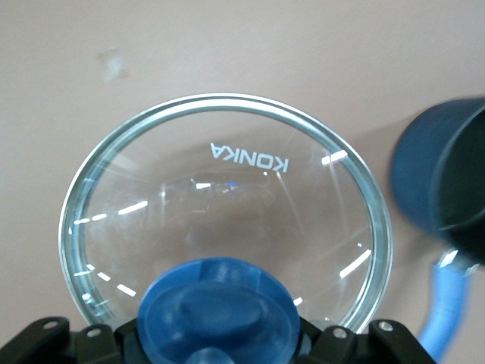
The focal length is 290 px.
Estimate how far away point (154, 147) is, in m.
0.255
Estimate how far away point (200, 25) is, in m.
0.286
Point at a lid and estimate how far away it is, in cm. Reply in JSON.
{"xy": [236, 176], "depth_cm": 27.0}
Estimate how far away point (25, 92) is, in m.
0.286
